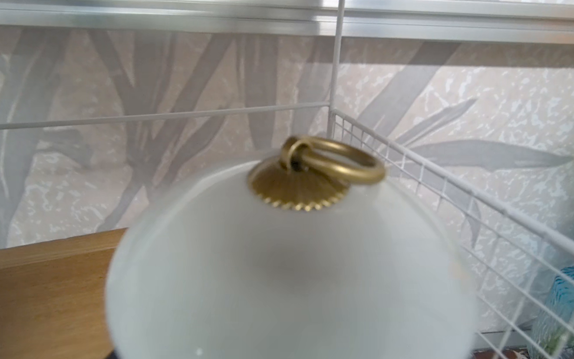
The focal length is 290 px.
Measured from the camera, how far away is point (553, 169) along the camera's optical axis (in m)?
0.358

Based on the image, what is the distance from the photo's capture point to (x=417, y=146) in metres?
0.327

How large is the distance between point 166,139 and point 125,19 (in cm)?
10.7

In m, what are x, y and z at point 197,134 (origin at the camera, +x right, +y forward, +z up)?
(-0.091, 0.295, 0.044)

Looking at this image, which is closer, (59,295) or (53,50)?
(59,295)

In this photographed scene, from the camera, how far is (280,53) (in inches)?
10.58

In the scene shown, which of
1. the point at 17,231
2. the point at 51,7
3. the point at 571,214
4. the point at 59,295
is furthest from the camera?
the point at 571,214

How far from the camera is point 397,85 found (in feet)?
0.967

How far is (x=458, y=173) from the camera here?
1.140ft

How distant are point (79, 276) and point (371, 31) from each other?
253 mm

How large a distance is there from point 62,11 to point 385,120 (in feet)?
0.989

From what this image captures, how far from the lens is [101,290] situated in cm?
16.1

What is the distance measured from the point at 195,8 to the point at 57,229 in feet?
0.880

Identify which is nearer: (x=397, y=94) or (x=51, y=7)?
(x=51, y=7)

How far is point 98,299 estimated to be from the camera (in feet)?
0.513

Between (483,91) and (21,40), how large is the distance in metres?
0.443

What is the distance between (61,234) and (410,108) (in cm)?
39.9

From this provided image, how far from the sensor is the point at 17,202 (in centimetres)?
30.4

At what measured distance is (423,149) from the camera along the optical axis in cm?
32.9

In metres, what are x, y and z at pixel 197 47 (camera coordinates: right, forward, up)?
(-0.082, 0.259, 0.113)

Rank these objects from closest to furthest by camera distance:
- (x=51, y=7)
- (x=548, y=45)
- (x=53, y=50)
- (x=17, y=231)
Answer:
(x=51, y=7)
(x=53, y=50)
(x=548, y=45)
(x=17, y=231)

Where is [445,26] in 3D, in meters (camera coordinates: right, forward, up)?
(0.132, 0.235, 0.119)

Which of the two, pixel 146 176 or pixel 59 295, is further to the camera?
pixel 146 176
